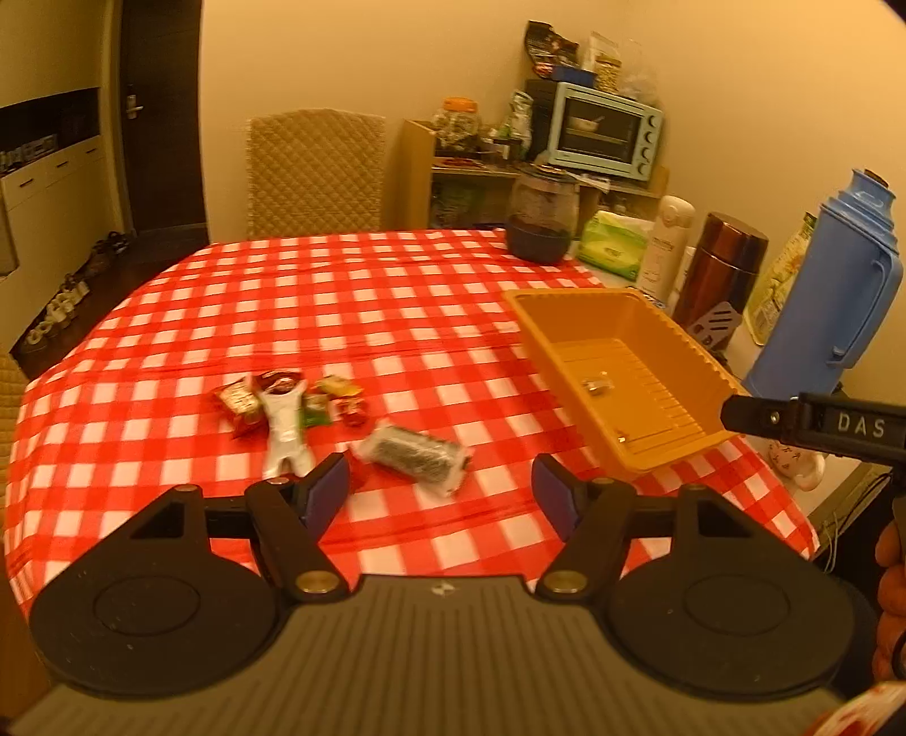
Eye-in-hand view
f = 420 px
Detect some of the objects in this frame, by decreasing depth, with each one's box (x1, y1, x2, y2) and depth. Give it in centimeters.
toaster oven: [546, 83, 663, 181]; 123.9 cm
glass jar: [431, 97, 480, 153]; 122.1 cm
beige quilted chair: [247, 109, 385, 239]; 116.3 cm
green tissue pack: [576, 210, 653, 281]; 73.2 cm
glass jar: [506, 165, 579, 264]; 68.6 cm
white bottle: [635, 196, 695, 303]; 62.6 cm
brown metal thermos: [673, 212, 768, 352]; 51.5 cm
orange plastic tray: [506, 288, 745, 480]; 45.9 cm
red candy: [337, 397, 369, 427]; 37.5 cm
white plastic wrapper: [357, 420, 471, 497]; 33.3 cm

